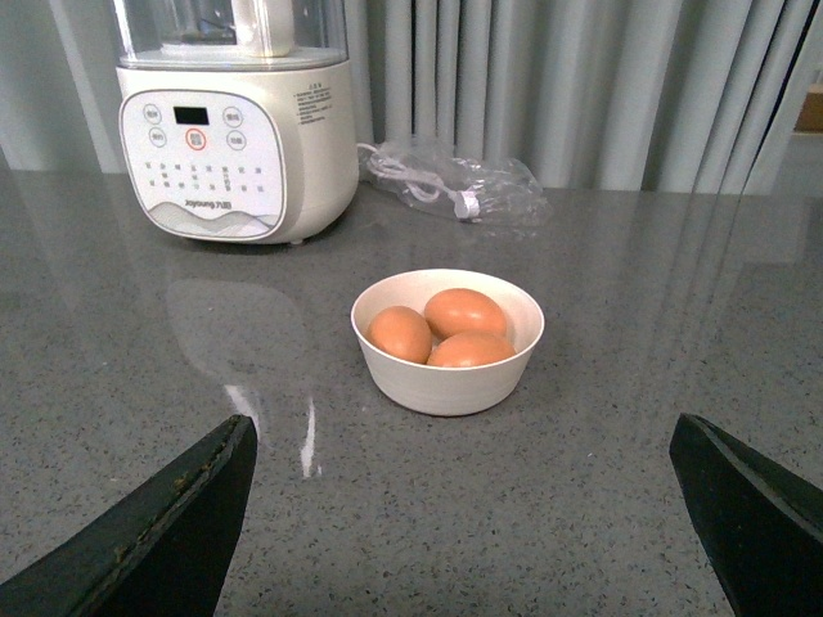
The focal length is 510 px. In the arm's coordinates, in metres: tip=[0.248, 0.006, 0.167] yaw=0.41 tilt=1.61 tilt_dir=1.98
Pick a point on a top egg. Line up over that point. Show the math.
Top egg: at (466, 312)
Where the gripper would land: below the image
Offset right in the image ≈ 0.026 m
Offset up in the image ≈ 0.224 m
Image right, in the arm's axes = (cos(yaw), sin(yaw)) = (cos(0.41), sin(0.41)) = (0.917, 0.399)
Image up, in the arm's axes = (-sin(yaw), cos(yaw)) = (-0.399, 0.917)
Move = offset right * image right + offset up * image up = 0.026 * (0.917, 0.399) + 0.224 * (-0.399, 0.917) = (-0.066, 0.216) m
Goal = tip + move = (0.248, 0.006) + (-0.066, 0.216) = (0.182, 0.222) m
Length of the move = sqrt((-0.066)^2 + 0.216^2) = 0.226 m
Already lined up (within 0.02 m)? 0.226 >= 0.02, so no
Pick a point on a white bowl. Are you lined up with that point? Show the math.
White bowl: at (449, 375)
Where the gripper would land: below the image
Offset right in the image ≈ 0.010 m
Offset up in the image ≈ 0.151 m
Image right, in the arm's axes = (cos(yaw), sin(yaw)) = (cos(0.41), sin(0.41)) = (0.917, 0.399)
Image up, in the arm's axes = (-sin(yaw), cos(yaw)) = (-0.399, 0.917)
Move = offset right * image right + offset up * image up = 0.010 * (0.917, 0.399) + 0.151 * (-0.399, 0.917) = (-0.051, 0.142) m
Goal = tip + move = (0.248, 0.006) + (-0.051, 0.142) = (0.197, 0.148) m
Length of the move = sqrt((-0.051)^2 + 0.142^2) = 0.151 m
Lined up (within 0.02 m)? 0.151 >= 0.02, so no
